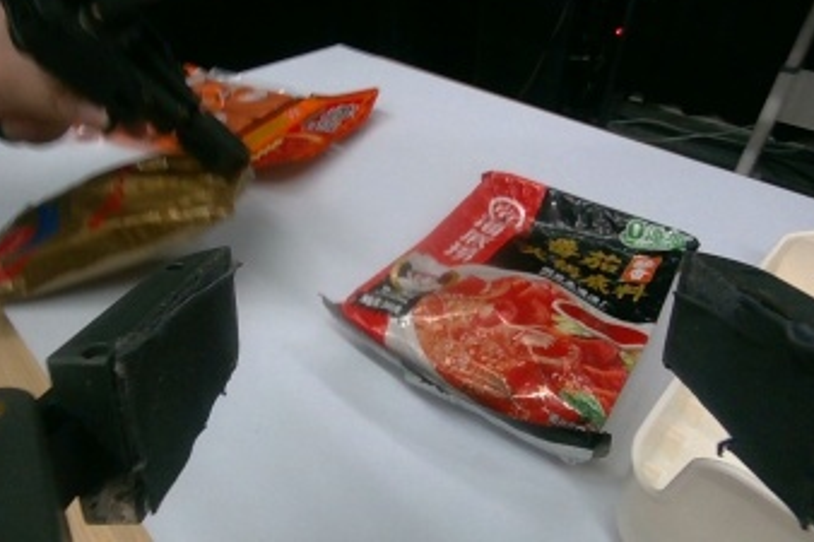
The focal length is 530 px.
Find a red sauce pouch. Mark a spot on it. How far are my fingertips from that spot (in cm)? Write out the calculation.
Where the fingertips would meet: at (440, 282), depth ≈ 11.2 cm
Red sauce pouch: at (511, 309), depth ≈ 26.5 cm
Forward = object depth - fingertip depth = 26.5 - 11.2 = 15.3 cm
Right of the fingertips ≈ 4.8 cm
Down from the fingertips ≈ 2.3 cm
Straight-line distance = √(forward² + right² + down²) = √(15.3² + 4.8² + 2.3²) = 16.2 cm
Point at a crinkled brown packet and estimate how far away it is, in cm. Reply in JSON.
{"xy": [152, 201], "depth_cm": 31.3}
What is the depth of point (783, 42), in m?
1.770
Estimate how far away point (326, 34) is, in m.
1.569
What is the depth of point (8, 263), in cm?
31.5
